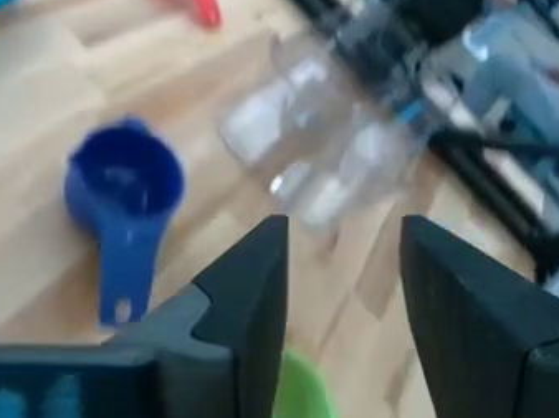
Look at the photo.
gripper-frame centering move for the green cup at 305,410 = left 0.4 in, down 8.6 in
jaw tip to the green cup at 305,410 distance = 10.9 in
